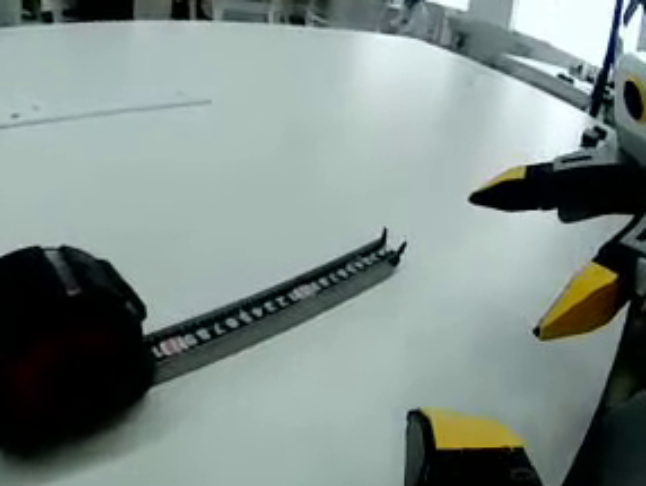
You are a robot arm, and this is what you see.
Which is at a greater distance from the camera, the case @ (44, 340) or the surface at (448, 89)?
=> the surface at (448, 89)
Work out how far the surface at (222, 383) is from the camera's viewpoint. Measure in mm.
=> approximately 247 millimetres
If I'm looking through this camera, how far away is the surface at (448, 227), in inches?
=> approximately 18.4 inches
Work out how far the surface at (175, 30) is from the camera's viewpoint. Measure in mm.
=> approximately 977 millimetres
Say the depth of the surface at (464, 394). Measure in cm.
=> approximately 28.8 centimetres
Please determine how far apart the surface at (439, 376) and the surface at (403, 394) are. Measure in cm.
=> approximately 3.4 centimetres
